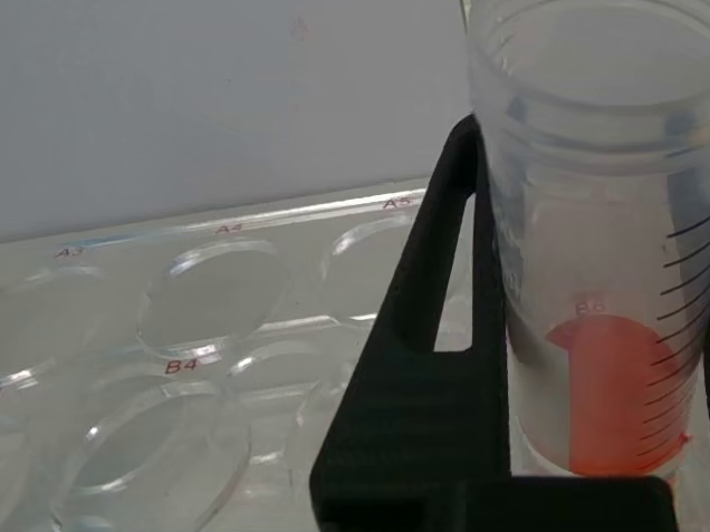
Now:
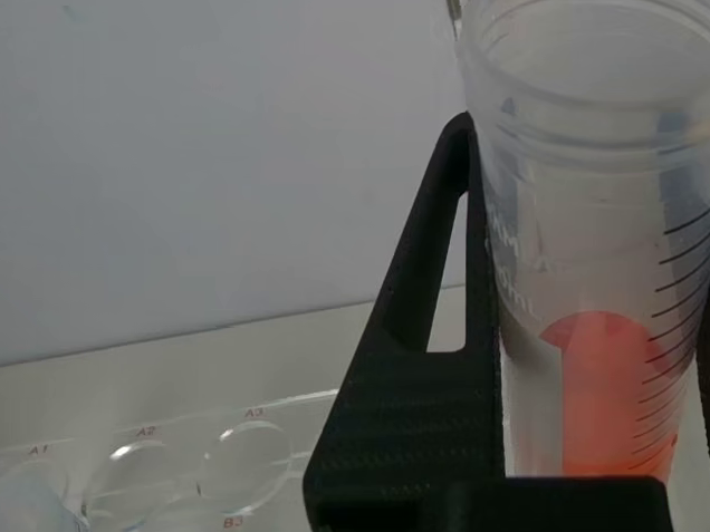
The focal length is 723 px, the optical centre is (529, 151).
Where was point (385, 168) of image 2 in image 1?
out of view
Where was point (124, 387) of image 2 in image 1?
out of view
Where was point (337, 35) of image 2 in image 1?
out of view
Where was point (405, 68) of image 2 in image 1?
out of view
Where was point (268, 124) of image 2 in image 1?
out of view
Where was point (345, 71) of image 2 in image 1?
out of view
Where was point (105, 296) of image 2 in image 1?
out of view
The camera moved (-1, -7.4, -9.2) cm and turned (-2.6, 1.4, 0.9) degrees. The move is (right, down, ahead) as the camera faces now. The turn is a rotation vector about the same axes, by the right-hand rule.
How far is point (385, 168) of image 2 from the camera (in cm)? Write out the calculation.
In image 1: out of view, so can't triangulate
Depth ≈ 33.0 cm
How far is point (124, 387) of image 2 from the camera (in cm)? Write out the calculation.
In image 1: out of view, so can't triangulate
Depth ≈ 37.6 cm
